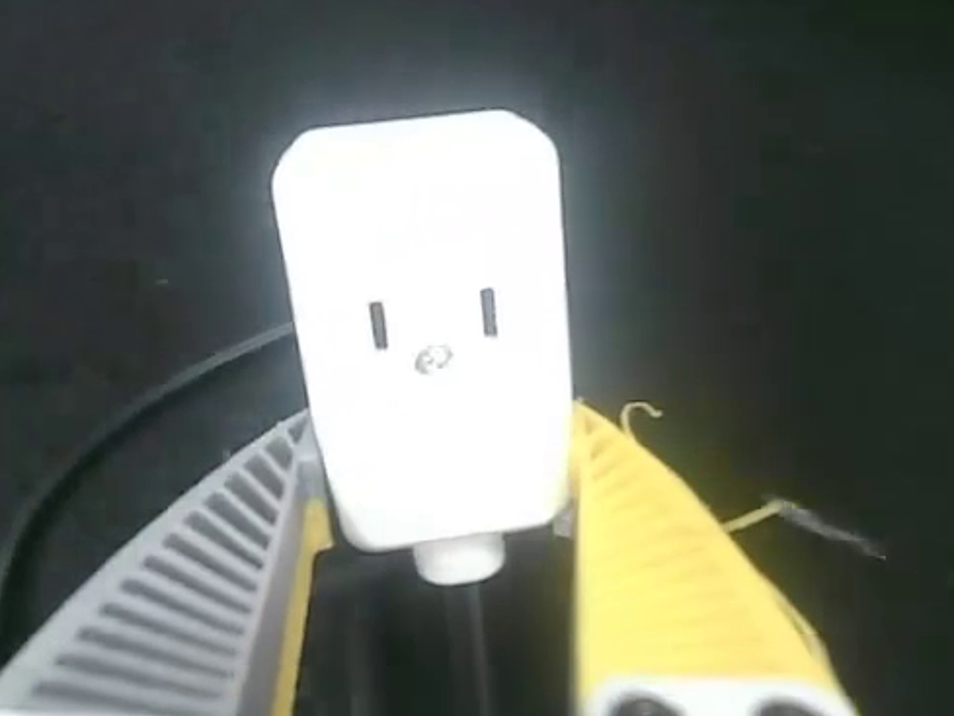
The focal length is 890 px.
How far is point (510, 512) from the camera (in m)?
0.12
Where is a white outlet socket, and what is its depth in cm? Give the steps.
Pixel: (428, 324)
Edge pixels: (298, 345), (566, 315)
Span in the image = sqrt((566 - 298)^2 + (345 - 315)^2) = 270 px
True span: about 3.4 cm
Depth = focal length * true span / span in the image = 890 * 3.4 / 270 = 11.2 cm
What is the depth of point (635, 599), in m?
0.09
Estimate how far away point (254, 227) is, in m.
0.17
